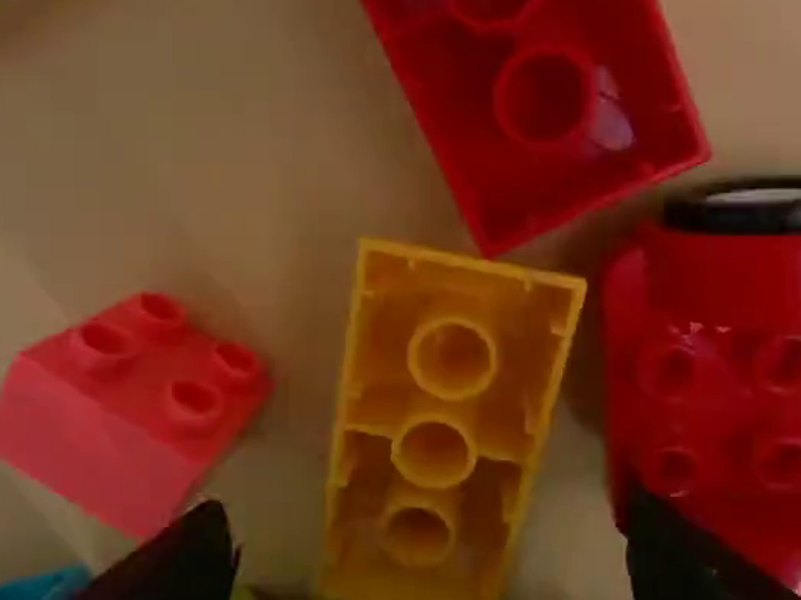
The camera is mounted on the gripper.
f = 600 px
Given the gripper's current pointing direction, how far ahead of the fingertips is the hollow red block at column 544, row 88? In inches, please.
0.4 inches.
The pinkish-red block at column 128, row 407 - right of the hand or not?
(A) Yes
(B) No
B
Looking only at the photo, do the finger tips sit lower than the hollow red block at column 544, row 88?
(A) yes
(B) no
A
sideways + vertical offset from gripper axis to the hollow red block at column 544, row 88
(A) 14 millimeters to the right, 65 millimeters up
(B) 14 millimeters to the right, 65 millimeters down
A
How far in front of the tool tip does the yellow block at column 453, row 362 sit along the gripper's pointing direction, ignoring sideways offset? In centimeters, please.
0.9 centimeters.
